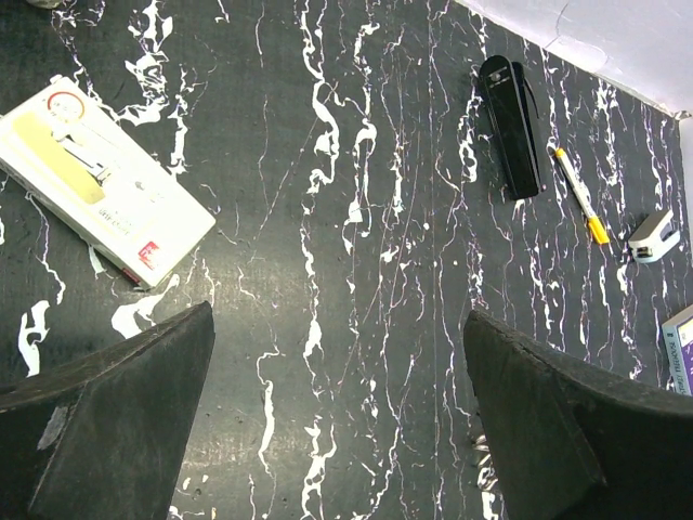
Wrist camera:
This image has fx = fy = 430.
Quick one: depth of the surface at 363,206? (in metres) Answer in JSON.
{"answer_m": 0.364}
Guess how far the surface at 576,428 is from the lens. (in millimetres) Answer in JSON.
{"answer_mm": 76}
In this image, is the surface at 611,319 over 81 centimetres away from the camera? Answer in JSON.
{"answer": false}
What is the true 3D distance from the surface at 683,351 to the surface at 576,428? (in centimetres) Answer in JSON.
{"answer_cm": 71.2}
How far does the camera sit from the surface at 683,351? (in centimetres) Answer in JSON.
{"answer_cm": 61.1}
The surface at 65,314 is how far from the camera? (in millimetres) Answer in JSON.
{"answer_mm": 245}
